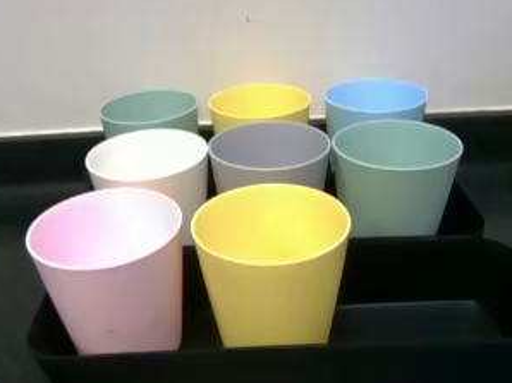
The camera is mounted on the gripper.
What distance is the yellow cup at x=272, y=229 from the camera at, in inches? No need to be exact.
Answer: ~12 inches.
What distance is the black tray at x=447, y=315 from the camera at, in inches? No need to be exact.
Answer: ~13 inches.
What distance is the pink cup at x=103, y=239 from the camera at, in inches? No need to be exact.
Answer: ~12 inches.
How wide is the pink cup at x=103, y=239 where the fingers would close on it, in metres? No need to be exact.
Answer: ~0.07 metres.
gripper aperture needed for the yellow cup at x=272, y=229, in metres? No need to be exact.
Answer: ~0.06 metres.
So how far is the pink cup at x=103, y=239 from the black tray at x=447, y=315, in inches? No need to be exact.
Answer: ~8 inches.
